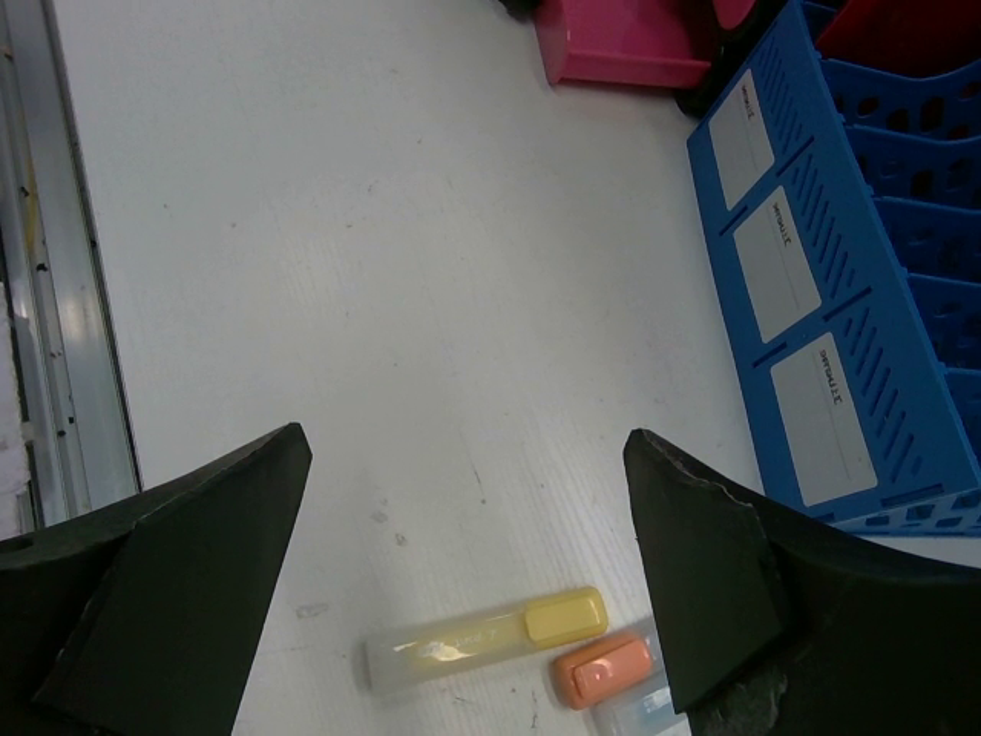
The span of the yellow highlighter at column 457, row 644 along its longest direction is 12 centimeters.
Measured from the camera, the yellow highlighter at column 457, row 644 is 28 centimeters away.
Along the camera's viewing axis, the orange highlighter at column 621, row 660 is 29 centimeters out.
